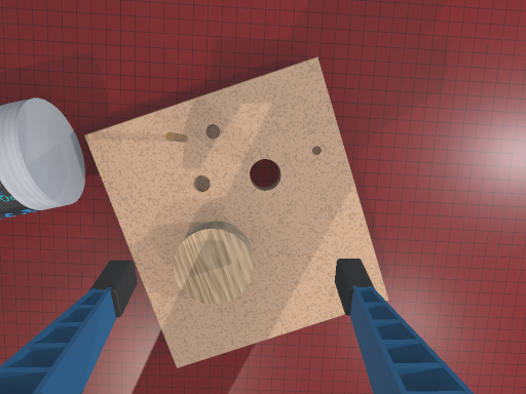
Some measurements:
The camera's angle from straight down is 8 degrees.
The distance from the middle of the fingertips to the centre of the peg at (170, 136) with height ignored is 3 in.
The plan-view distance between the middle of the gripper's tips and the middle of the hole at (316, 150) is 3 in.
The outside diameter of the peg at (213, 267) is 2 in.
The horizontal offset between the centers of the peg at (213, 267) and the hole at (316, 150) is 4 in.
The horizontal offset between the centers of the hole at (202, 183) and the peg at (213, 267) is 2 in.
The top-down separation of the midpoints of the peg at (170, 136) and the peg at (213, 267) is 3 in.
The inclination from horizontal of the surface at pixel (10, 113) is 45 degrees.
